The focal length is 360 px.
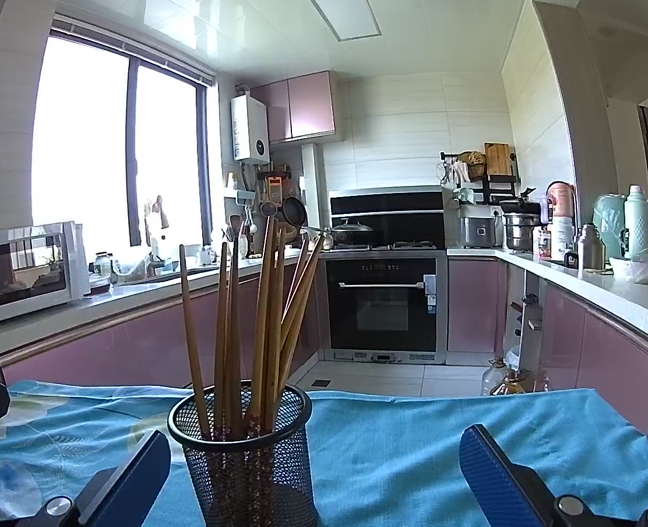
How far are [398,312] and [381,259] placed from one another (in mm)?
380

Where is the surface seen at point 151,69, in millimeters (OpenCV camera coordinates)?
(-1085, -1334, 1909)

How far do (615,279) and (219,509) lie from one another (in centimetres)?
103.7

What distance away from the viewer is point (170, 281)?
1.214 m

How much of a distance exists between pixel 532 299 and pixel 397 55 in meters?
2.036

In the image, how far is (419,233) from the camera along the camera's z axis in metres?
2.650

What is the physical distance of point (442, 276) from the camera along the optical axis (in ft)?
7.382

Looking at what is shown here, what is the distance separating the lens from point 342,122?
2.937m

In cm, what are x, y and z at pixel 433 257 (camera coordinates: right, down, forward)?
(70.9, -5.2, 226.7)

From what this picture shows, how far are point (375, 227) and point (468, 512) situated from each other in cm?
259.6

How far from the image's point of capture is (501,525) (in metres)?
0.067

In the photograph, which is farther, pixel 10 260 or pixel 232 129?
pixel 232 129

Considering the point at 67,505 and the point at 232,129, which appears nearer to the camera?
the point at 67,505

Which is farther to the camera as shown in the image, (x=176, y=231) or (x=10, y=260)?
(x=176, y=231)

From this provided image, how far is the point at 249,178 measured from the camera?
2757mm

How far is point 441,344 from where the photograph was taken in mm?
2300

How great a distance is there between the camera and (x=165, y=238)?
5.613ft
